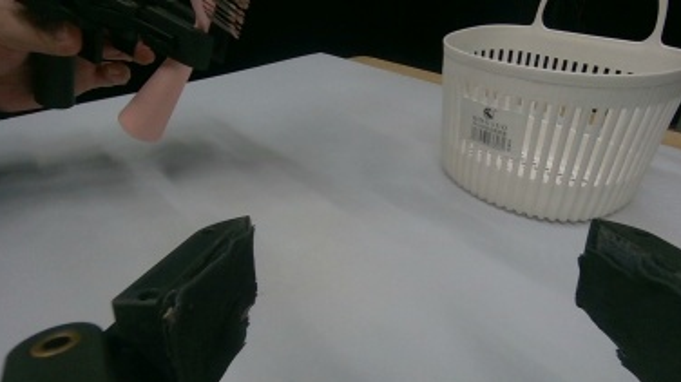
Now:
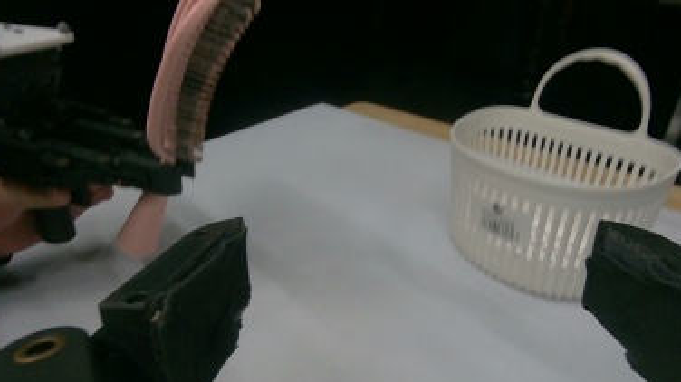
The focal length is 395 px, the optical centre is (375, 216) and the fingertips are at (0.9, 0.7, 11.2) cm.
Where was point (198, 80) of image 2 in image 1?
out of view
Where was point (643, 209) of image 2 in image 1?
[652, 109]
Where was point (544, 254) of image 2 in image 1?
[535, 173]
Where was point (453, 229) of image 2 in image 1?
[444, 156]
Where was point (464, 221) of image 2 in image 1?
[454, 140]
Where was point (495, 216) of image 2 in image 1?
[486, 123]
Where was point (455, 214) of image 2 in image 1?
[445, 138]
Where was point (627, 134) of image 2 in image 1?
[639, 43]
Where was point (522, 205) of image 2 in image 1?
[515, 105]
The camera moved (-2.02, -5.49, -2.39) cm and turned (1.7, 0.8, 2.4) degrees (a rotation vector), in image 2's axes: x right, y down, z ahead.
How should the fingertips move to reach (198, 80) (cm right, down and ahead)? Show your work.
Same point in image 1: out of view, so can't triangulate
Depth ~ 24.5 cm
Right of the camera = (x - centre x) * depth / focal length = (198 - 375) * 24.5 / 395 = -11.0 cm
Down from the camera = (y - centre y) * depth / focal length = (80 - 216) * 24.5 / 395 = -8.4 cm
From the fingertips = (right, down, depth) - fingertips = (-11.0, -8.4, 24.5) - (0.9, 0.7, 11.2) = (-11.9, -9.1, 13.3) cm
Between the fingers? no
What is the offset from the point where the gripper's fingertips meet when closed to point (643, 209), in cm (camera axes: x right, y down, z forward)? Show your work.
Same point in image 1: (652, 109)
Lens distortion: small
Without the rotation = (652, 109) rotated by (-1.7, -0.8, -2.4) degrees = (637, 111)
Shift in y = 111 - 209 = -98 px
Pixels from centre = 111 - 216 = -105 px
Depth = (focal length * move down - pixels from centre * move ahead) / shift = (395 * (-5.49) - (-105) * (-2.39)) / (-98) = (-2168.55 - 250.95) / (-98) = -2419.5 / (-98) = 24.7 cm
Right of the camera ~ 16.9 cm
Down from the camera ~ -0.5 cm
From the fingertips = (right, down, depth) - fingertips = (16.9, -0.5, 24.7) - (0.9, 0.7, 11.2) = (16.0, -1.2, 13.5) cm
Between the fingers? no
